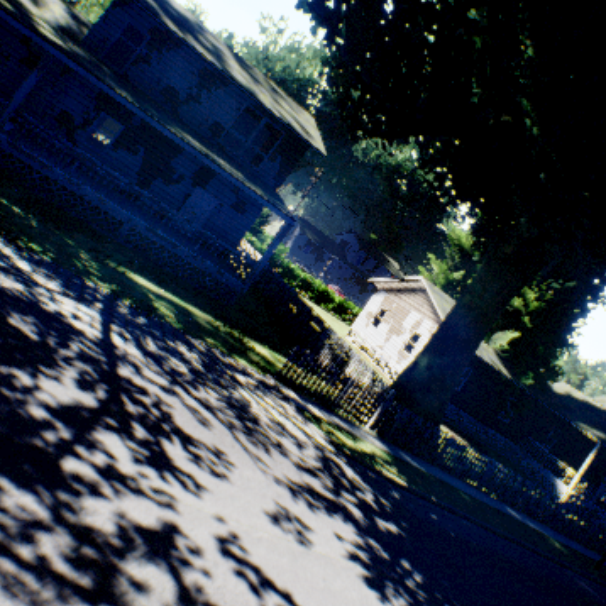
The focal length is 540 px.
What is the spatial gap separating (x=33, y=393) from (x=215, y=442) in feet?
10.8

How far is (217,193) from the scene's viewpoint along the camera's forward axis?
86.3 feet

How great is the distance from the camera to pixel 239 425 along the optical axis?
11.9m

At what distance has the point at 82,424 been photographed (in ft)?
27.6

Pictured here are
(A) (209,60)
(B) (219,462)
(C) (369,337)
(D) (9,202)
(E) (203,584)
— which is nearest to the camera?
(E) (203,584)

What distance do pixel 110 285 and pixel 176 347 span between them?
314 cm

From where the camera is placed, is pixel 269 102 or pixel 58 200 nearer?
pixel 58 200

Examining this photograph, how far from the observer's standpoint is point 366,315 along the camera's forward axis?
40.0 m

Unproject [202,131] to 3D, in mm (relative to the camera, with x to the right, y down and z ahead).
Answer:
(-4494, -7983, 25248)

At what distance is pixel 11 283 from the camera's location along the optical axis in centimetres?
1138

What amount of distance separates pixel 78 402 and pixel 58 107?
737 inches

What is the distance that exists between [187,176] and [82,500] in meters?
20.7

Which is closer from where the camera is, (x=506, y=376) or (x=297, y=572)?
(x=297, y=572)

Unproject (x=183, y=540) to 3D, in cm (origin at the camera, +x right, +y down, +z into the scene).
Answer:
(-142, 293, 733)

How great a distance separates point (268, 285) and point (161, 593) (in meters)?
26.7

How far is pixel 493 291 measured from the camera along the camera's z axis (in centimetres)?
1960

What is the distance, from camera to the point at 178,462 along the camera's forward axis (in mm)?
9012

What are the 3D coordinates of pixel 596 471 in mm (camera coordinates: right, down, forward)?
(22142, 12619, 39126)

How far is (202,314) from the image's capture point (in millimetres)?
19114

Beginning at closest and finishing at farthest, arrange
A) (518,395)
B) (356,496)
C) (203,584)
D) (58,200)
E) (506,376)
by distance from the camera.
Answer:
(203,584) → (356,496) → (58,200) → (506,376) → (518,395)

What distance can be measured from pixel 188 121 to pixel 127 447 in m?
19.6

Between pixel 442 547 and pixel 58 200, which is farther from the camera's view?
pixel 58 200

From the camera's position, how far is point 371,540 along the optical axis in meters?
10.7
